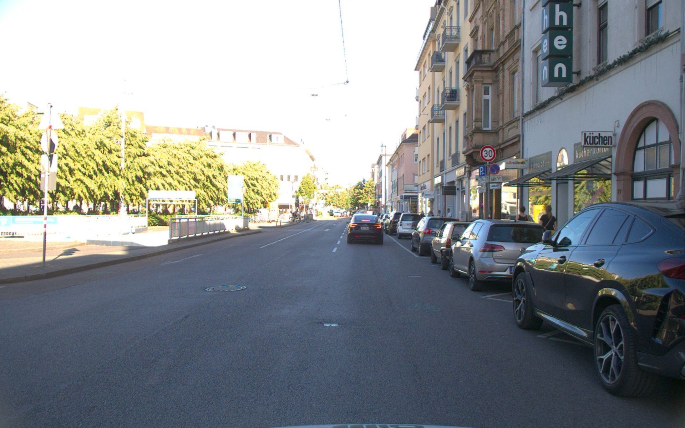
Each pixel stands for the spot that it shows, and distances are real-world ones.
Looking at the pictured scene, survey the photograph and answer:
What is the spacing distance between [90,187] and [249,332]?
123ft

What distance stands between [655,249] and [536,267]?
2.75 m

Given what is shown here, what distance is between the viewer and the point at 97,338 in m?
6.80

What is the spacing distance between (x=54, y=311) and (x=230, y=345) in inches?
155

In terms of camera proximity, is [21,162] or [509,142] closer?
[509,142]

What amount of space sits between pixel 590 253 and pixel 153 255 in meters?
17.6

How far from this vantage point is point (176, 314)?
8.41 meters

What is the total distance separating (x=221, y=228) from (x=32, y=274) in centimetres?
2263

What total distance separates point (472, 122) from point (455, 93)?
9.53 meters

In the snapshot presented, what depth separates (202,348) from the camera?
626 cm

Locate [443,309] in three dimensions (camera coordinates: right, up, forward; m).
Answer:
(1.52, -1.49, 9.17)

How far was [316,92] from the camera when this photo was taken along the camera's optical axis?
34.3 metres

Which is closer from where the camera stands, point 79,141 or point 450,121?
point 79,141

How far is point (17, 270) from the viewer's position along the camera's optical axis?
14.3 m

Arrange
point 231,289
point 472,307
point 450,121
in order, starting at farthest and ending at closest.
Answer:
point 450,121 > point 231,289 > point 472,307

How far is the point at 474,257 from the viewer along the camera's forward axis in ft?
40.8

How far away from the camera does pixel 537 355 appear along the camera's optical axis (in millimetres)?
6308

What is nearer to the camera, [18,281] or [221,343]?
[221,343]

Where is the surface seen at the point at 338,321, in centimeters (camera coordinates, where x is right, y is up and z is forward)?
(-14, -147, 799)

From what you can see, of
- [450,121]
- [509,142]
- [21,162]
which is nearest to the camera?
[509,142]

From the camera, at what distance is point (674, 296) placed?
4.29 m

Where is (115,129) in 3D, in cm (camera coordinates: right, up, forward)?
(-1768, 587, 4378)

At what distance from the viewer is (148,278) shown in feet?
43.2
